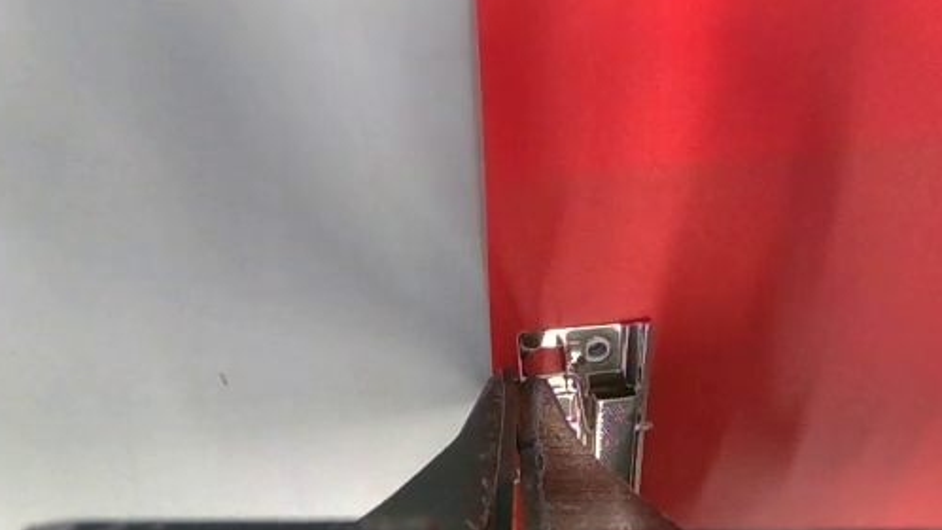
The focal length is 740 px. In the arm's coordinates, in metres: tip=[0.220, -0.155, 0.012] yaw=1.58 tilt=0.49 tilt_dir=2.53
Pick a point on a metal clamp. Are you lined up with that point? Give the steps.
Metal clamp: at (600, 379)
Where the gripper would land: (510, 375)
Gap right in the picture ≈ 0.020 m
Gap up in the picture ≈ -0.003 m
Picture right, in the arm's axes = (cos(yaw), sin(yaw)) = (cos(1.58), sin(1.58)) = (-0.009, 1.000)
Picture up, in the arm's axes = (-sin(yaw), cos(yaw)) = (-1.000, -0.009)
Move = gap right × picture right + gap up × picture up = 0.020 × (-0.009, 1.000) + (-0.003) × (-1.000, -0.009) = (0.003, 0.020) m
Target = tip + move = (0.220, -0.155) + (0.003, 0.020) = (0.223, -0.135) m
Length of the move = √(0.003² + 0.020²) = 0.02022 m
Lined up (within 0.02 m)? 0.02022 ≥ 0.02, so no
